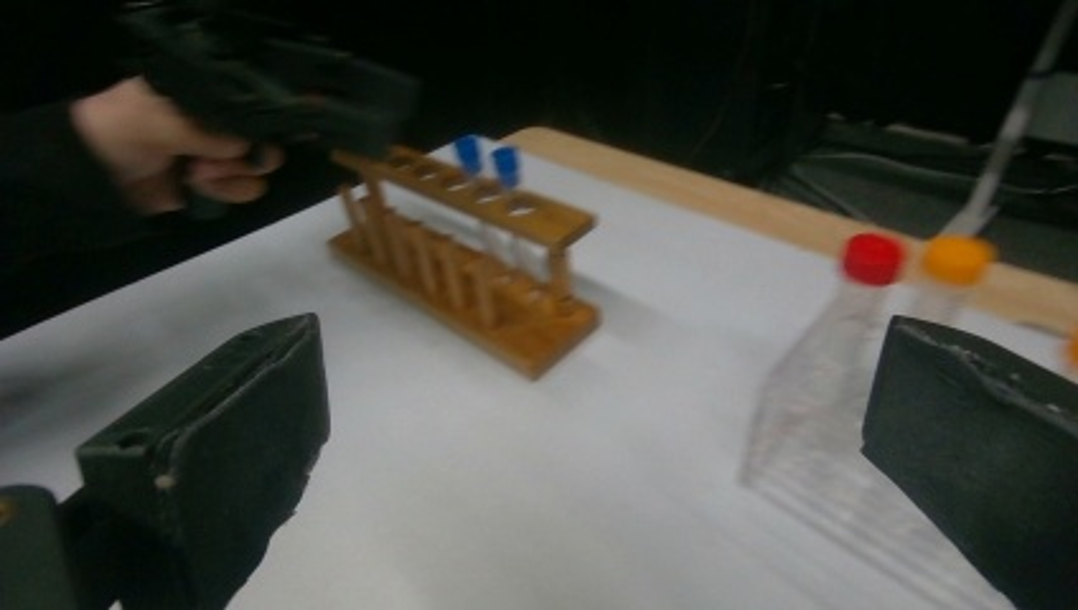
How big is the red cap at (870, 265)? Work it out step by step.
Real size ≈ 1.9 cm
Endpoints: (866, 284), (879, 234)
Size in pixels = √((879 − 866)² + (284 − 234)²) = 52 px
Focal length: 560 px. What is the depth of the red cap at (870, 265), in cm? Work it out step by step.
Distance = focal length × real size ÷ size in pixels = 560 × 1.9 ÷ 52 = 20.5 cm
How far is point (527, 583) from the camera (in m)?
0.244
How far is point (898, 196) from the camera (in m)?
1.610
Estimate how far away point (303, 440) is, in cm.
8.0
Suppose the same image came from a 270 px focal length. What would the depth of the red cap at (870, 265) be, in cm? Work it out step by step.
Distance = focal length × real size ÷ size in pixels = 270 × 1.9 ÷ 52 = 9.9 cm
